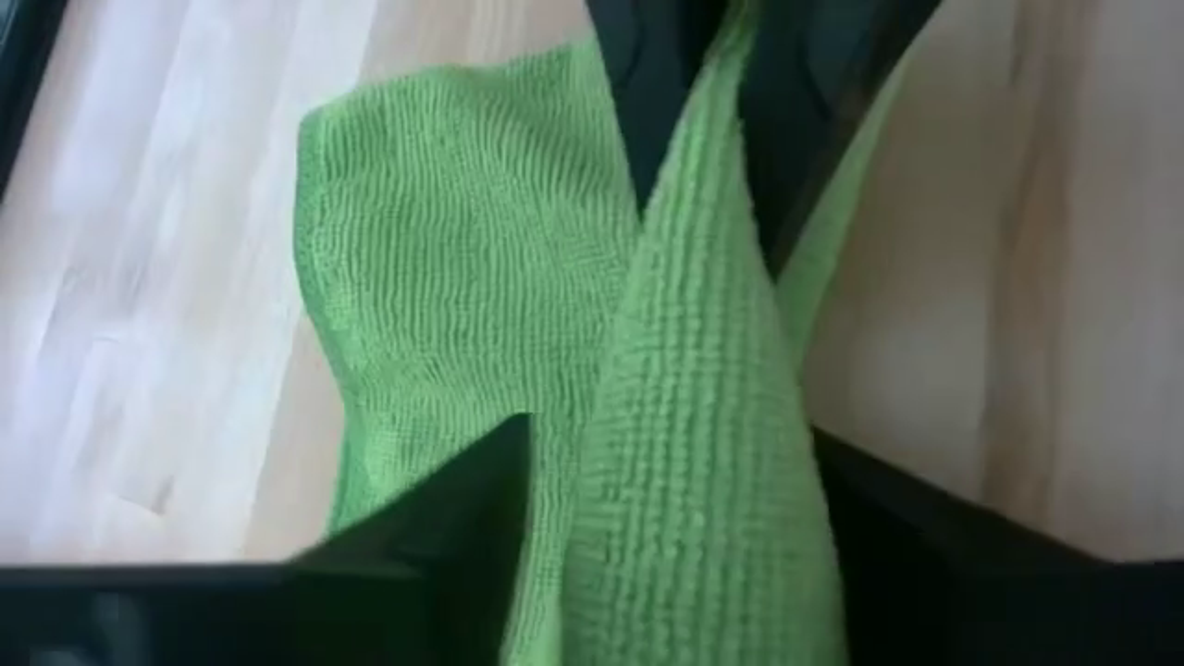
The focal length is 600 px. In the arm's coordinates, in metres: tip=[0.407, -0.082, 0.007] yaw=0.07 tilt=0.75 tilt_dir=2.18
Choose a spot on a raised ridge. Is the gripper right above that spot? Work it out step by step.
Raised ridge: at (703, 500)
Where the gripper would land: (680, 451)
Gap right in the picture ≈ 0.019 m
Gap up in the picture ≈ -0.010 m
Picture right, in the arm's axes = (cos(yaw), sin(yaw)) = (cos(0.07), sin(0.07)) = (0.998, 0.070)
Picture up, in the arm's axes = (-sin(yaw), cos(yaw)) = (-0.070, 0.998)
Move = gap right × picture right + gap up × picture up = 0.019 × (0.998, 0.070) + (-0.010) × (-0.070, 0.998) = (0.020, -0.009) m
Target = tip + move = (0.407, -0.082) + (0.020, -0.009) = (0.427, -0.091) m
Distance to move = √(0.020² + (-0.009)²) = 0.022 m
Lined up (within 0.02 m)? 0.022 ≥ 0.02, so no
